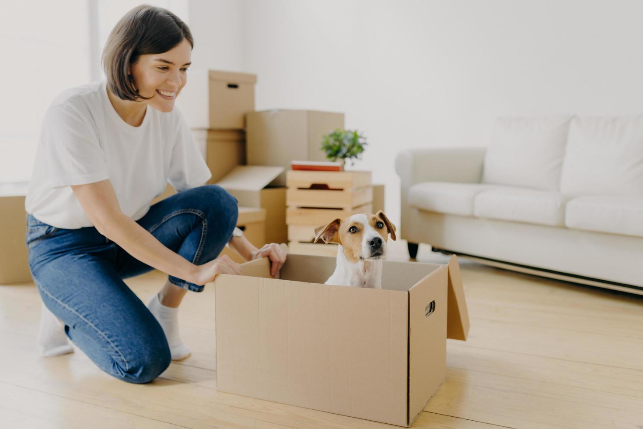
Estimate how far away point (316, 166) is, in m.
3.16
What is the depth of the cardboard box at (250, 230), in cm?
307.0
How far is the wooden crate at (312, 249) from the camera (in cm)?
324.2
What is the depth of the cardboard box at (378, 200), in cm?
370.3
